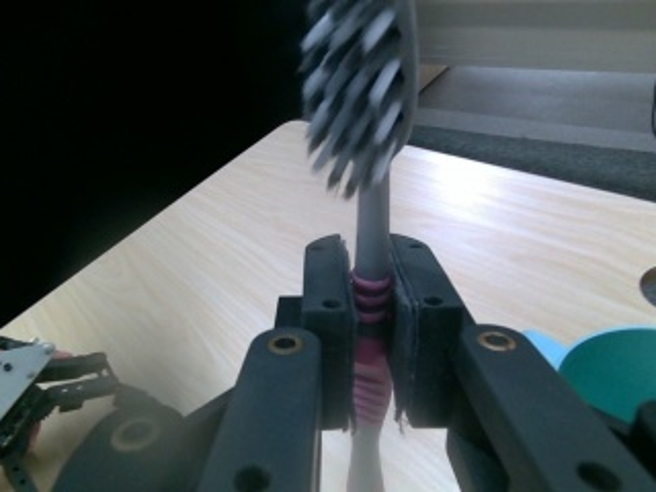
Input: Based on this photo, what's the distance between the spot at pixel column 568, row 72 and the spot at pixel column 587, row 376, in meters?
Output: 1.980
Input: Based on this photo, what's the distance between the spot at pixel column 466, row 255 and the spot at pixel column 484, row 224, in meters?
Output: 0.043
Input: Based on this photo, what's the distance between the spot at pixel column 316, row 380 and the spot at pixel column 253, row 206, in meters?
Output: 0.516
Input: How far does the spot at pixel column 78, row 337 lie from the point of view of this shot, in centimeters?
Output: 48.0
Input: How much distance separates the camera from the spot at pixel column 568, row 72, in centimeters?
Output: 182.8
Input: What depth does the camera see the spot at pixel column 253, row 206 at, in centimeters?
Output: 56.6
